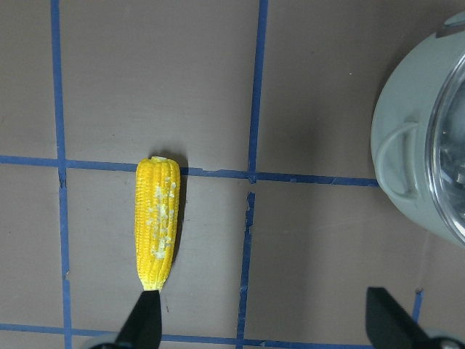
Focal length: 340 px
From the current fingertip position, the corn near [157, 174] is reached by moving 4.0 inches left, 1.3 inches up and 8.8 inches forward.
